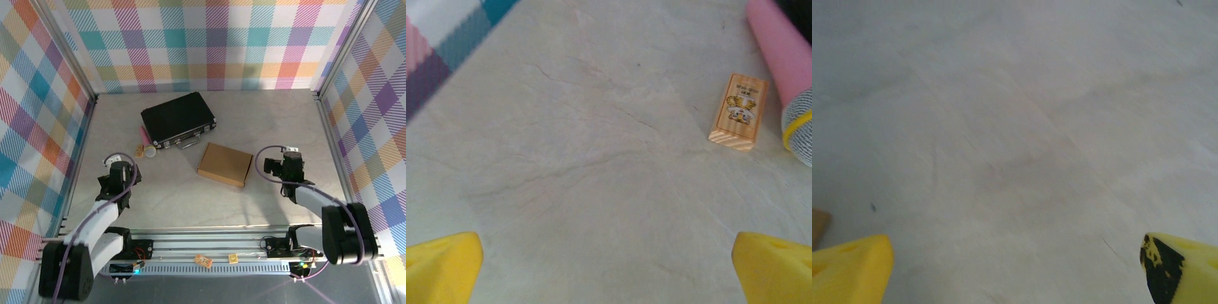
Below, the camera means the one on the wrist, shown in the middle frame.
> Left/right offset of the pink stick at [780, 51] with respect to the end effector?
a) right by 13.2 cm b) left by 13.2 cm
a
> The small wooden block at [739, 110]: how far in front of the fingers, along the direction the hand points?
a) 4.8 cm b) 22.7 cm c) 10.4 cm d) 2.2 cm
c
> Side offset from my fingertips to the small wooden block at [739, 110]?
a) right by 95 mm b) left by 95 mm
a
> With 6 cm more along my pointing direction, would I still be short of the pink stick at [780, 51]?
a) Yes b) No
a
